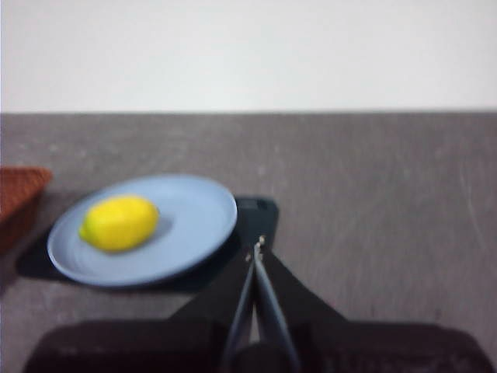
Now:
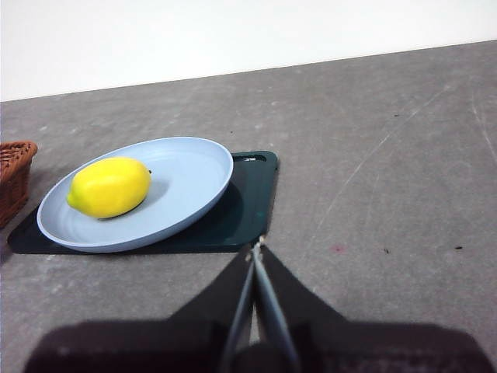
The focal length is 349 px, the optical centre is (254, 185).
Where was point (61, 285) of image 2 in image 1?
[65, 314]
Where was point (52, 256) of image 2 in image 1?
[58, 285]
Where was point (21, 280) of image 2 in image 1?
[26, 305]
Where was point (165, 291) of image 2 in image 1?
hidden
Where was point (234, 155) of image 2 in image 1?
[237, 198]
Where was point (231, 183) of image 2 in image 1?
[234, 230]
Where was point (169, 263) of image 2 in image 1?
[170, 302]
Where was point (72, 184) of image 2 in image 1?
[86, 217]
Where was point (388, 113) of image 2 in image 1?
[383, 173]
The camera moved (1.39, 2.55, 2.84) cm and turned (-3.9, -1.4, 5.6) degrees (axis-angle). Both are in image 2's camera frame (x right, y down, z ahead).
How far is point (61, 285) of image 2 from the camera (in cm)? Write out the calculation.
Match in image 1: (65, 314)
Lens distortion: small
Without the rotation = (65, 314) rotated by (3.9, 1.4, -5.6) degrees = (92, 303)
Parallax in x = 92 - 61 = 31 px
Pixels from centre = 92 - 254 = -162 px
Depth = (focal length * move right - pixels from centre * move ahead) / parallax = (349 * 1.39 - (-162) * 2.84) / 31 = (485.11 - (-460.08)) / 31 = 945.19 / 31 = 30.5 cm
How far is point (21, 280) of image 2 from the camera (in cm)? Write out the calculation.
Match in image 1: (26, 305)
Lens distortion: small
Without the rotation = (26, 305) rotated by (3.9, 1.4, -5.6) degrees = (54, 298)
Parallax in x = 54 - 21 = 33 px
Pixels from centre = 54 - 254 = -200 px
Depth = (focal length * move right - pixels from centre * move ahead) / parallax = (349 * 1.39 - (-200) * 2.84) / 33 = (485.11 - (-568)) / 33 = 1053.11 / 33 = 31.9 cm
